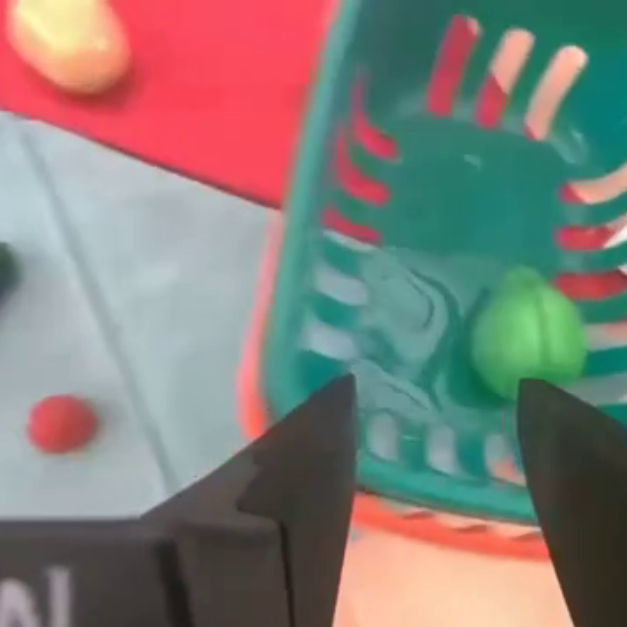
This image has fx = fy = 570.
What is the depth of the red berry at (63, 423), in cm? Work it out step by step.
True span ≈ 2.2 cm
Edge pixels: (63, 396), (63, 452)
Span in the image = 452 - 396 = 56 px
Distance = focal length × true span / span in the image = 570 × 2.2 / 56 = 22.4 cm
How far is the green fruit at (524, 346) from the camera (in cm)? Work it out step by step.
True span ≈ 4.9 cm
Edge pixels: (492, 388), (564, 297)
Span in the image = √((564 - 492)² + (388 - 297)²) = 116 px
Distance = focal length × true span / span in the image = 570 × 4.9 / 116 = 24.1 cm
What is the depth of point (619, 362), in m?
0.246
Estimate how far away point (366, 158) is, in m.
0.280
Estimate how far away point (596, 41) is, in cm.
26.2
